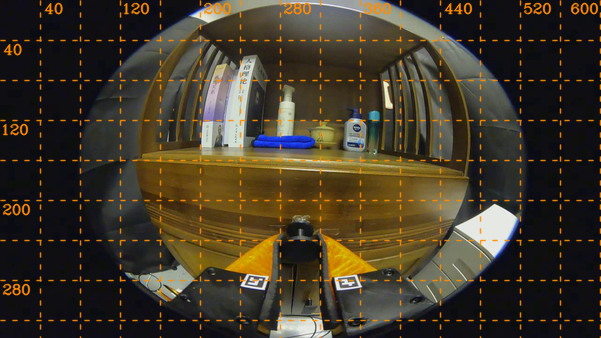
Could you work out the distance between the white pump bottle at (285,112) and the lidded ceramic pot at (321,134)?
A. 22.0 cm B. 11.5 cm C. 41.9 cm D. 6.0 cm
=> B.
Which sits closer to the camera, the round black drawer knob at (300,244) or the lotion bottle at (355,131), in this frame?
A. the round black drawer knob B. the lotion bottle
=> A.
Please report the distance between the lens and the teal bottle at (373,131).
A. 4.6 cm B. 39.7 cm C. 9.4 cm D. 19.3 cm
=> B.
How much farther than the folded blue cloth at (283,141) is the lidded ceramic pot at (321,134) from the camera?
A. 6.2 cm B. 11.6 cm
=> A.
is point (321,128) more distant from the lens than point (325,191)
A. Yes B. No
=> A.
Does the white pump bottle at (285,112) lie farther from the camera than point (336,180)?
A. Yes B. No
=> A.
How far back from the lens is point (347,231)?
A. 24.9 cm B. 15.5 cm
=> B.
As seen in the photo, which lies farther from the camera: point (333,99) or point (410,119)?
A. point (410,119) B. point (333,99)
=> B.
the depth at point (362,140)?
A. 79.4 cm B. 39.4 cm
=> B.
